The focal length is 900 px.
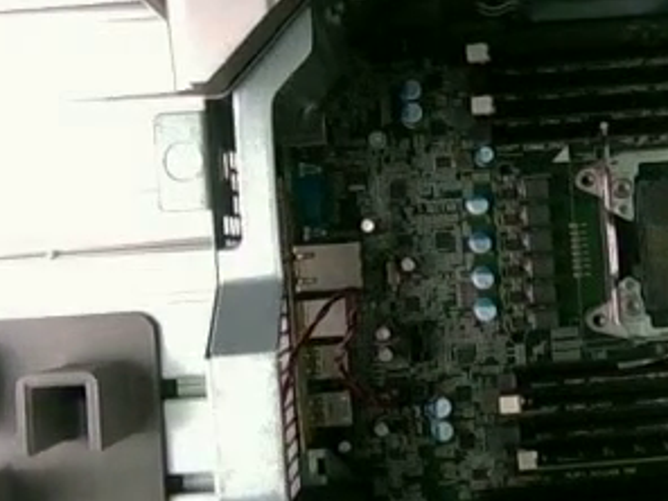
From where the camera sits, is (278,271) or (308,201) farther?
(308,201)

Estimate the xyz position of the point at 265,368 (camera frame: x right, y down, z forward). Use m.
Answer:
(-0.015, 0.027, 0.206)

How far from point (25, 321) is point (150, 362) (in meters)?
0.054

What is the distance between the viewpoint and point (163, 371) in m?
0.382

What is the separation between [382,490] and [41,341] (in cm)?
15.3

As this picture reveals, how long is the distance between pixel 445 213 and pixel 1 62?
19.7 centimetres

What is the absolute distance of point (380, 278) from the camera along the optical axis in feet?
1.158

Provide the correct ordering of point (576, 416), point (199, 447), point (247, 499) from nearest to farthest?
point (247, 499) < point (576, 416) < point (199, 447)

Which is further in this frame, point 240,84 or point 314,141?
point 314,141

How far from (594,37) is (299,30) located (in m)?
0.168

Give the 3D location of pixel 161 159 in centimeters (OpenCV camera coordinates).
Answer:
(-4.2, -2.2, 22.6)

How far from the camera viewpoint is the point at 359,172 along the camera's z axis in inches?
13.96

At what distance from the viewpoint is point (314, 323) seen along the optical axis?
32.7 cm

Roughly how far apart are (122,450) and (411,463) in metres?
0.120

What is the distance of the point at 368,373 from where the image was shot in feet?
1.146

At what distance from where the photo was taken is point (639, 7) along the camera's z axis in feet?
1.101

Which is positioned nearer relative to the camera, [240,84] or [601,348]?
[240,84]

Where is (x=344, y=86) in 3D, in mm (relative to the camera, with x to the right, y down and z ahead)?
(5, -65, 356)

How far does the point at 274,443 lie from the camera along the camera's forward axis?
0.206 meters

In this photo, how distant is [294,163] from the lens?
1.142 feet

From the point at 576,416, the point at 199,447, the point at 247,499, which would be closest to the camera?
the point at 247,499

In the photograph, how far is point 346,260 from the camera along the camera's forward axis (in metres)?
0.325

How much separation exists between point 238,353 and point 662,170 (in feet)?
0.685
